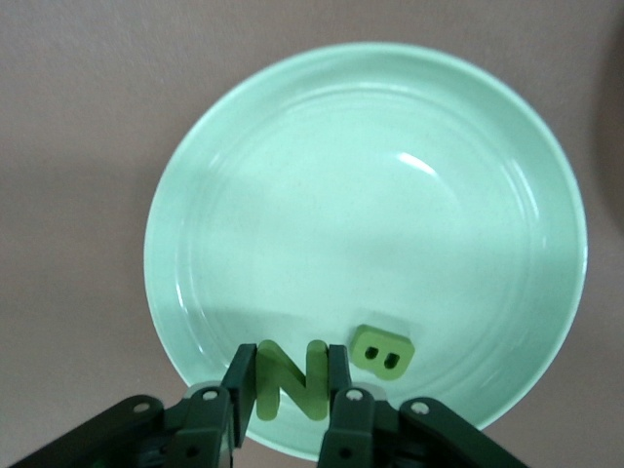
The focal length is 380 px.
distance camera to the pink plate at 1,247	Not in this picture
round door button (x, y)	Round door button not visible
